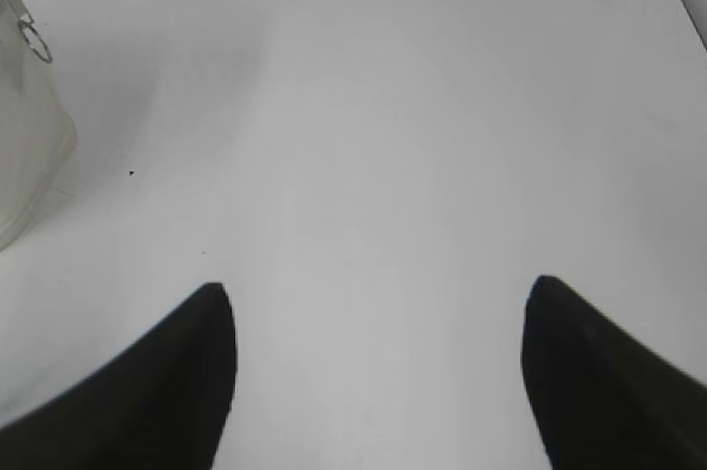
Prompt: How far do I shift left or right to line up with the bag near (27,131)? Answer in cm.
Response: 21.0 cm to the left.

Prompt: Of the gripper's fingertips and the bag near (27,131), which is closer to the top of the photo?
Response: The bag near (27,131).

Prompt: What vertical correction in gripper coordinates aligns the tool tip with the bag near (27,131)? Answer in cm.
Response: 3.6 cm down.

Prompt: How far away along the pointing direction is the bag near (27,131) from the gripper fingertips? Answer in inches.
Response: 9.9 in.

